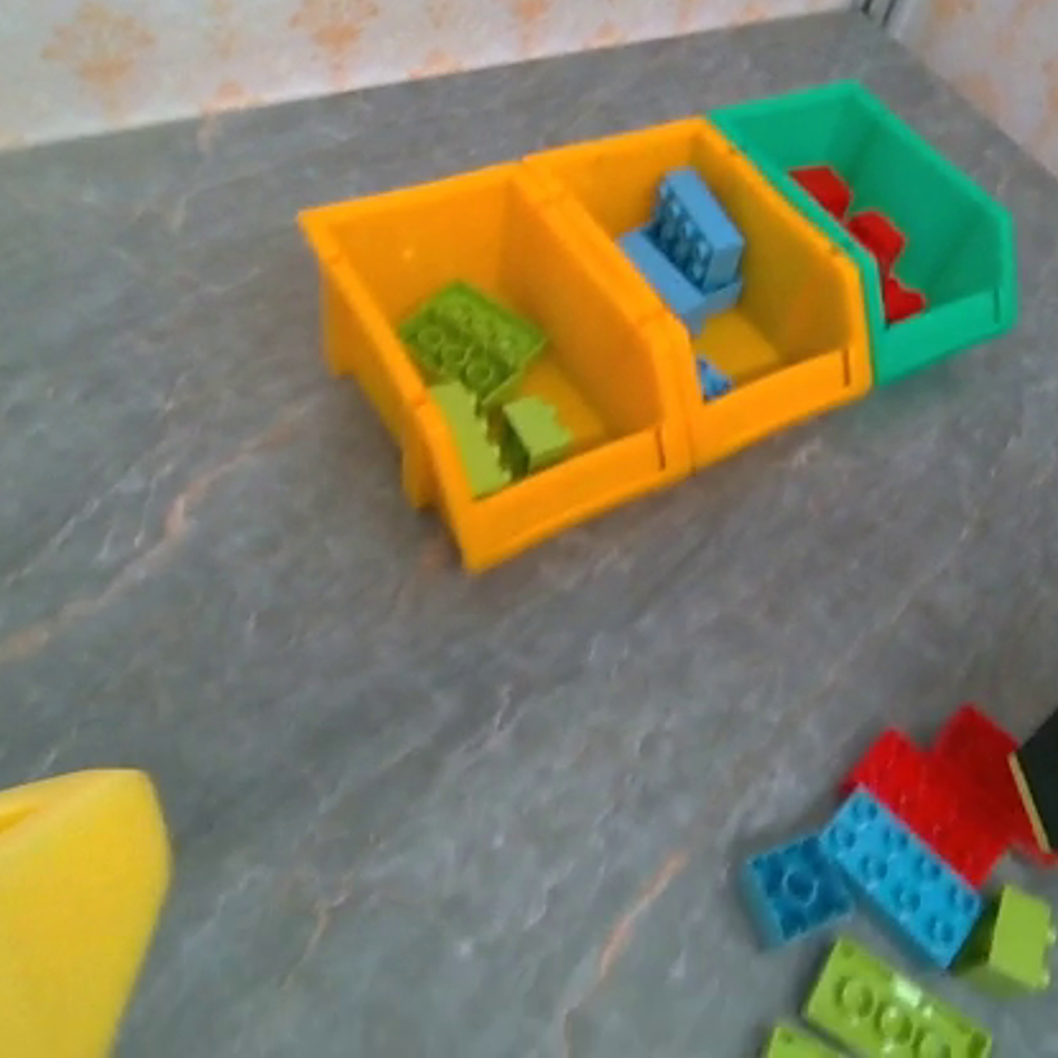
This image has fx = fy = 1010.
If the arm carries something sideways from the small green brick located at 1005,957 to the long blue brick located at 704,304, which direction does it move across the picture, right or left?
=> left
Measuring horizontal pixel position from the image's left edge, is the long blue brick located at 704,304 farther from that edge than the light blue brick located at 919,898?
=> no
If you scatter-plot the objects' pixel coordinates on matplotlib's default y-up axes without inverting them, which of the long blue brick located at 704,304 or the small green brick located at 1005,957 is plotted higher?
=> the small green brick
